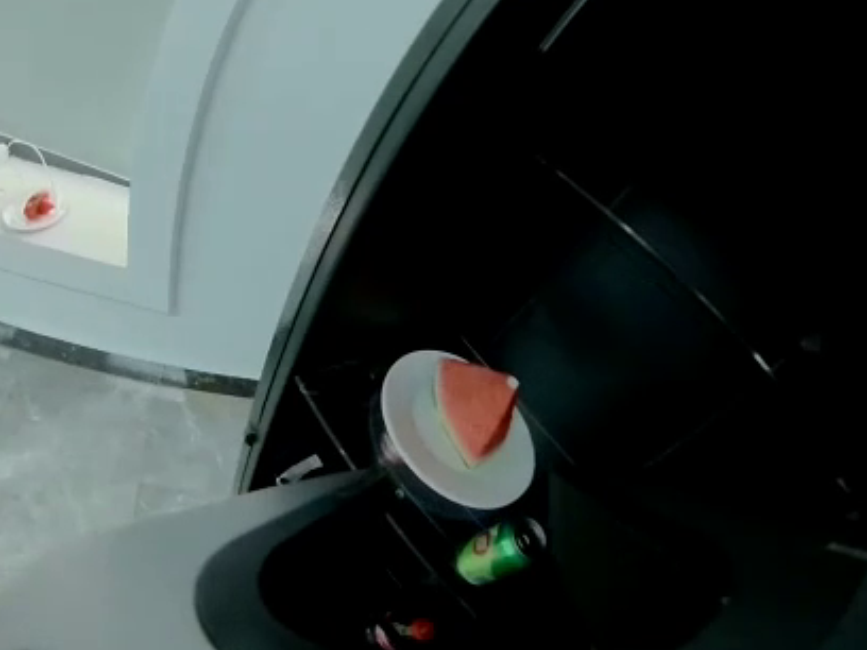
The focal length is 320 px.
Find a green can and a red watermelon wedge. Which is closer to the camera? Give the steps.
Green can: pixel (494, 555), depth ≈ 33.4 cm
Red watermelon wedge: pixel (477, 404), depth ≈ 24.9 cm
Comparison: 24.9 < 33.4
Closer: red watermelon wedge
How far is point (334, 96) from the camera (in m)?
0.42
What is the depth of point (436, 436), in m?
0.24
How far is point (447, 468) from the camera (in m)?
0.23
